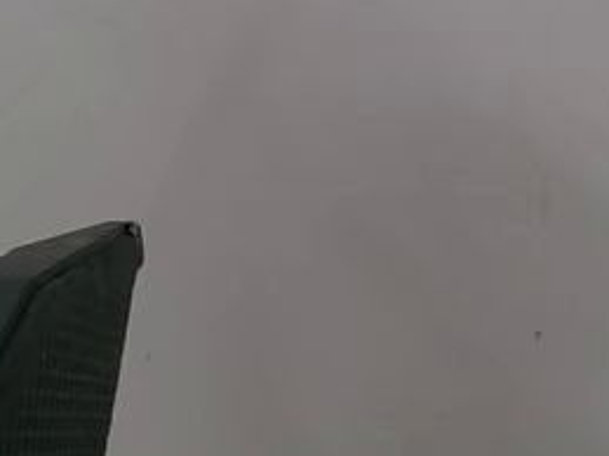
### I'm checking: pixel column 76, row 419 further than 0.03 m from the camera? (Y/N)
Y.

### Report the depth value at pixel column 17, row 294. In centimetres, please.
About 7.5 cm.

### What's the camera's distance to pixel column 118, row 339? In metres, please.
About 0.097 m.

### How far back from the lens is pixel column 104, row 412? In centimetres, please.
About 9.1 cm.

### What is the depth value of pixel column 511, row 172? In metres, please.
About 0.204 m.

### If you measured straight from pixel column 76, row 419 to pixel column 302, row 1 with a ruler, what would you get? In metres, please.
About 0.177 m.

